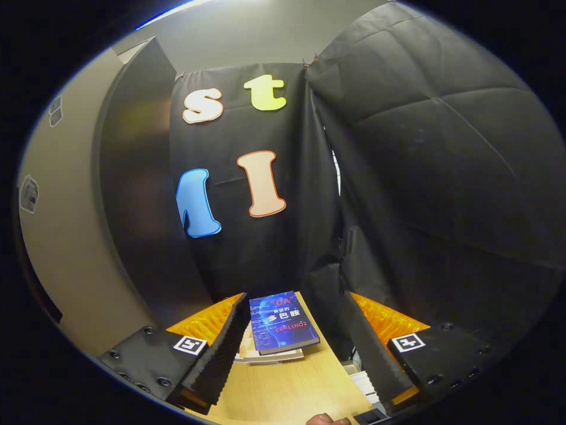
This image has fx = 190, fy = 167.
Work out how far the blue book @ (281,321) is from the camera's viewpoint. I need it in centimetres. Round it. 45 centimeters
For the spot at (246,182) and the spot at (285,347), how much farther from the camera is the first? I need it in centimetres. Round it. 43 centimeters
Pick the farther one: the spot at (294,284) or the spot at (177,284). the spot at (294,284)
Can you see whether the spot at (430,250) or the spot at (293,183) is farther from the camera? the spot at (293,183)
